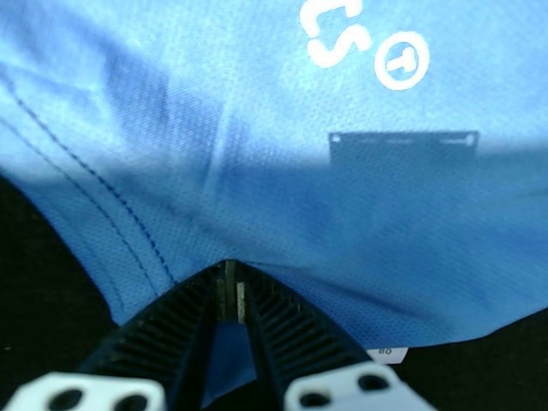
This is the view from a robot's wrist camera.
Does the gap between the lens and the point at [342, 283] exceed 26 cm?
No
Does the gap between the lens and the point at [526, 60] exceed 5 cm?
Yes
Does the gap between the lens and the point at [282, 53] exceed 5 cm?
Yes
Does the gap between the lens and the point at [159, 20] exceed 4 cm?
Yes
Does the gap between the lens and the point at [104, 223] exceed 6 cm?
Yes
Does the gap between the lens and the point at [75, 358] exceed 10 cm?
Yes
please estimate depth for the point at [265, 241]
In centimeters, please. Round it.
I'd say 12 cm.
